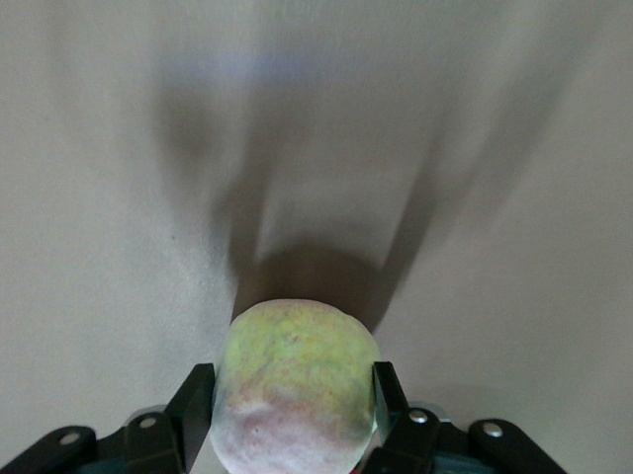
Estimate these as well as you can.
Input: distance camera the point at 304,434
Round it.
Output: 13 centimeters
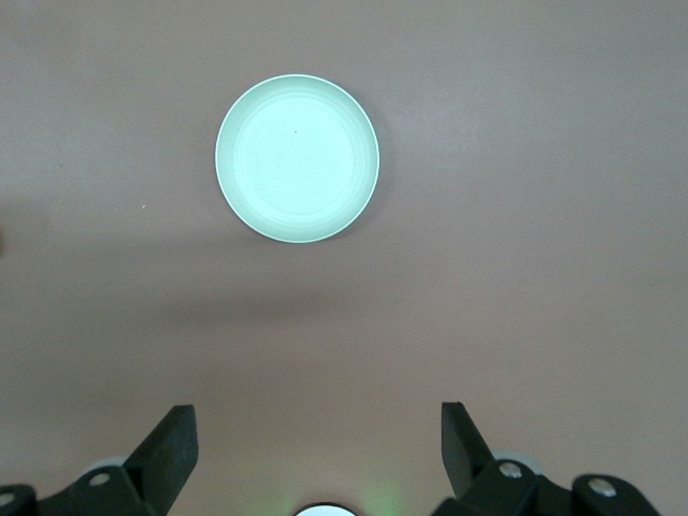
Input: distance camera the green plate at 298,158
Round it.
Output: 59 centimeters
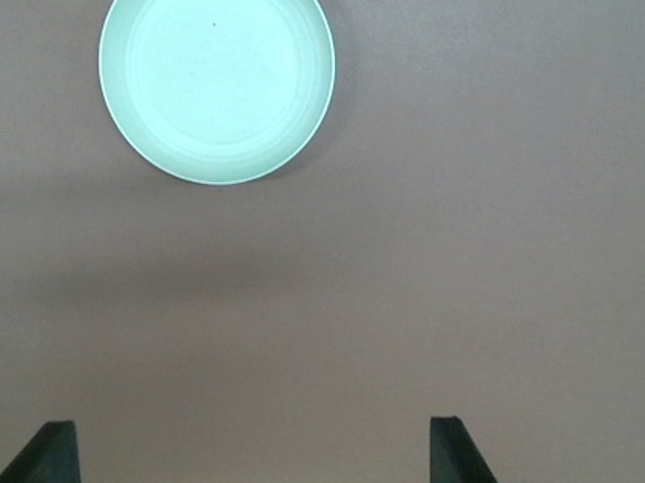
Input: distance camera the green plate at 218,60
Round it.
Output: 57 centimeters
